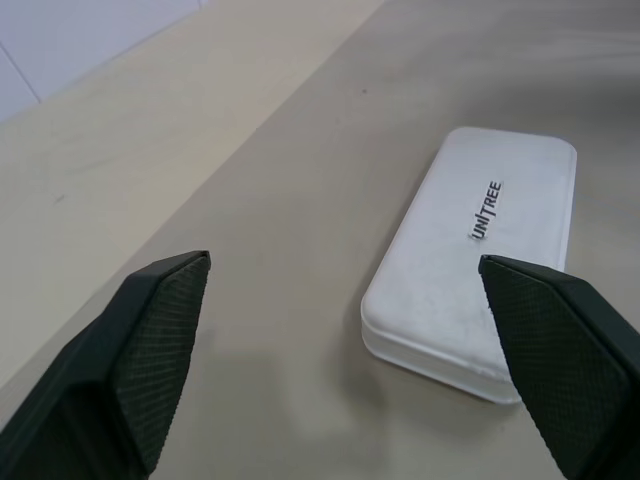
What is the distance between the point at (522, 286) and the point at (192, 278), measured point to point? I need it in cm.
Around 7.3cm.
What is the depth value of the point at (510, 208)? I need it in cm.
Around 22.4cm.
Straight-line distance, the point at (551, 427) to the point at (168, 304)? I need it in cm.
Around 7.6cm.
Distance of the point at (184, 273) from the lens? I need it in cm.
Around 8.5cm.
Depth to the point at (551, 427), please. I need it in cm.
Around 7.2cm.
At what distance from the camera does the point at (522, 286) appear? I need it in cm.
Around 8.4cm.
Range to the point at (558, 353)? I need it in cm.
Around 7.1cm.
